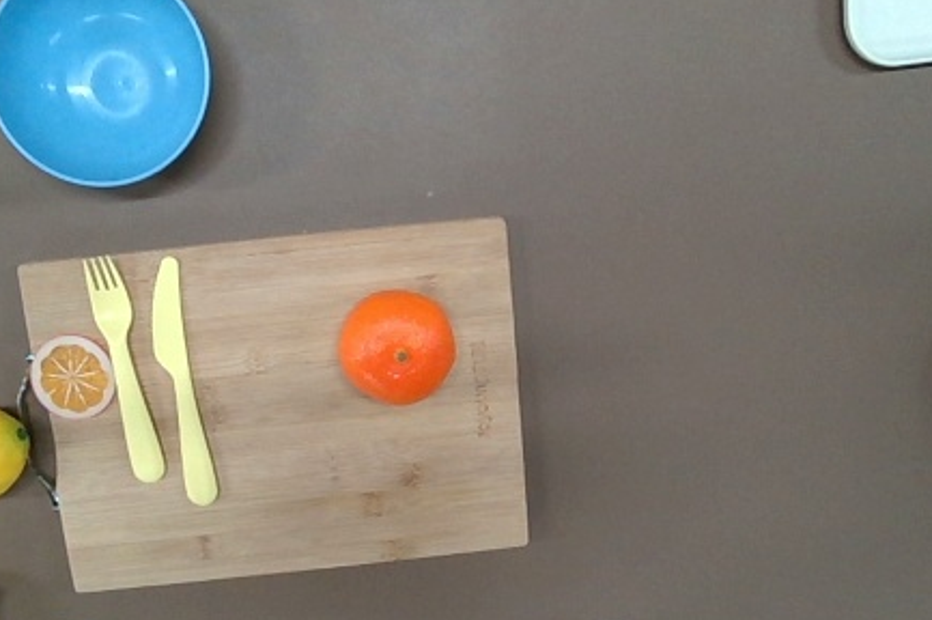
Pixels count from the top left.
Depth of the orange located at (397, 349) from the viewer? Around 52.0 cm
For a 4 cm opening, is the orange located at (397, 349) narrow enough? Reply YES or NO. NO
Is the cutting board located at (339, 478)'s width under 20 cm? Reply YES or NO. NO
